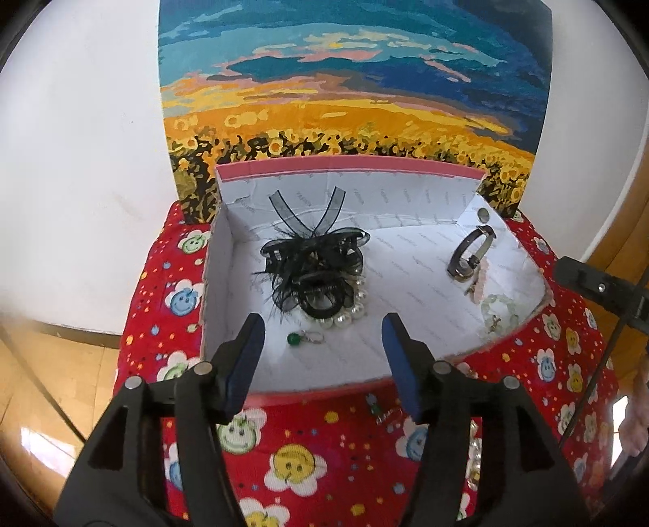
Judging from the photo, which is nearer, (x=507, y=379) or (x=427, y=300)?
(x=507, y=379)

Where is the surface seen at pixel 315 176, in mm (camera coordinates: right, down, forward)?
(-4, -71, 207)

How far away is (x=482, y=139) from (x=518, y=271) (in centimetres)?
16.6

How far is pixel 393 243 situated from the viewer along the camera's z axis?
25.3cm

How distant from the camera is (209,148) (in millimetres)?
215

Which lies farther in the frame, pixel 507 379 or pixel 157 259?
pixel 157 259

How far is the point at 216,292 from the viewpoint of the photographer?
168 millimetres

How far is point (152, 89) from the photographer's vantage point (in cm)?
18.7

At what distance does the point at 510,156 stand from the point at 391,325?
0.325m

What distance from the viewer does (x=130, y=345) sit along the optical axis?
158 millimetres

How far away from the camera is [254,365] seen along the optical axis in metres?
0.098

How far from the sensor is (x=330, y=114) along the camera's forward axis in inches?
8.31

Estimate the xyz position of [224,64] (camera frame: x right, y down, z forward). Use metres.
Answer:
(-0.086, -0.176, 0.162)

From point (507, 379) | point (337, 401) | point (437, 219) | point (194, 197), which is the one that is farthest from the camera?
point (437, 219)

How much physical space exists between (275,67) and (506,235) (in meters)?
0.287

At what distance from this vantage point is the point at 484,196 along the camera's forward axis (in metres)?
0.292

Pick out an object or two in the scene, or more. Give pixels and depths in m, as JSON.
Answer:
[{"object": "pearl beads", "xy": [345, 320], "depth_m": 0.181}, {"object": "hair clip", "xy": [312, 259], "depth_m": 0.176}, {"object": "box", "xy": [406, 174], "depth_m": 0.218}]

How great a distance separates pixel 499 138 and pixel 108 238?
62.4cm
